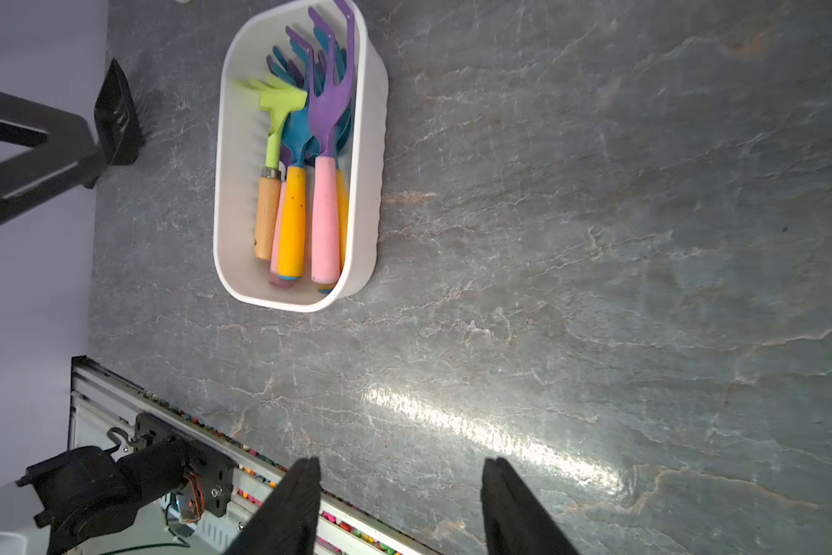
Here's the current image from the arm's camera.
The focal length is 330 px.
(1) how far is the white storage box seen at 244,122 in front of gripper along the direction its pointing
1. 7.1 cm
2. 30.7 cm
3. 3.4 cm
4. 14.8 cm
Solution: 2
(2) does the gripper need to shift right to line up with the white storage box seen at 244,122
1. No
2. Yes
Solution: 1
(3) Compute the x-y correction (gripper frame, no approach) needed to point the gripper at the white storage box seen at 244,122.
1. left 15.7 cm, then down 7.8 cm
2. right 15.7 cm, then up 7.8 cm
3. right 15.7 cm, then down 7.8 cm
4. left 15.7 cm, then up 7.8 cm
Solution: 4
